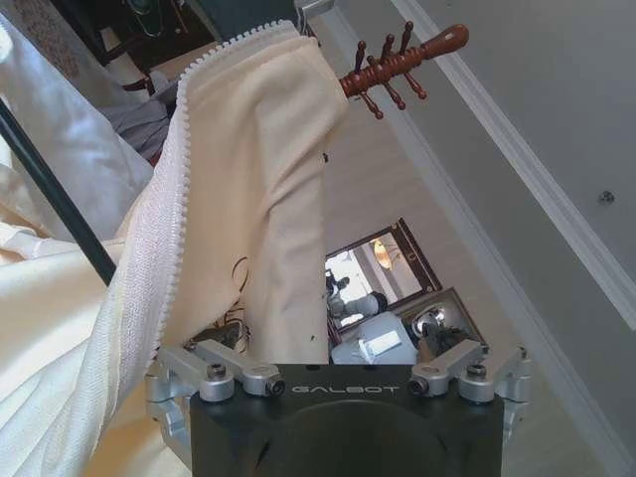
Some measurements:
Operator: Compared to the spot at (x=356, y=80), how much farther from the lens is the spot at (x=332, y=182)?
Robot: About 7.9 ft.
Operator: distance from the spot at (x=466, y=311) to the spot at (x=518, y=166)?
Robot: About 4.3 ft.
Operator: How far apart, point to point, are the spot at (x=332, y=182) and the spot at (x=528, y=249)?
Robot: About 5.9 ft.
